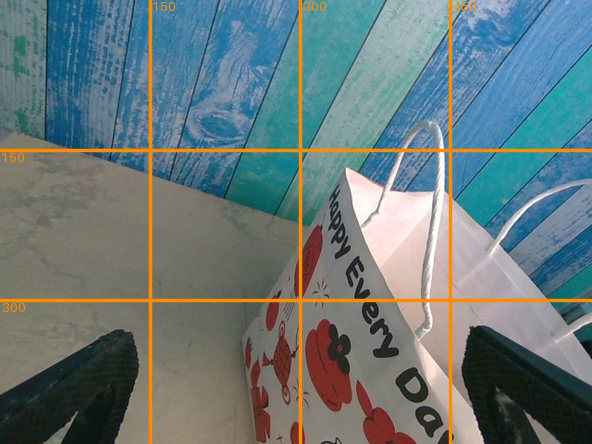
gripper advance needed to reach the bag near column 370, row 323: 84 millimeters
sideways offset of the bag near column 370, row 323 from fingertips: 40 millimeters to the right
